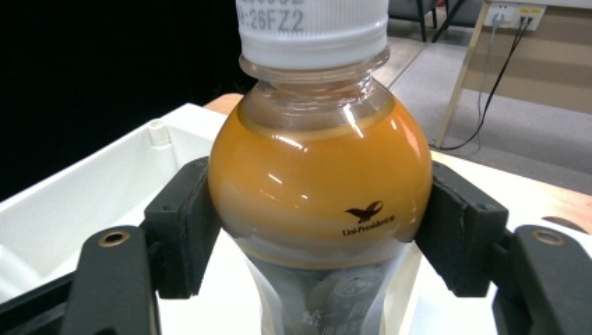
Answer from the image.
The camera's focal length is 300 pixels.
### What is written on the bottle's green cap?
The cap isn't green; it's white, with printed characters that include '26FZ2'.

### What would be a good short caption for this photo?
Bottled drink between gripper fingers

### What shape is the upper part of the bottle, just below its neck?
Rounded, like a globe

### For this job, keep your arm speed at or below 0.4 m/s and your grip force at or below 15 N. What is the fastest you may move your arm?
I may move my arm at up to 0.4 m/s.

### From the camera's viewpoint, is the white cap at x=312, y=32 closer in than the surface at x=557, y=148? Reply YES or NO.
YES.

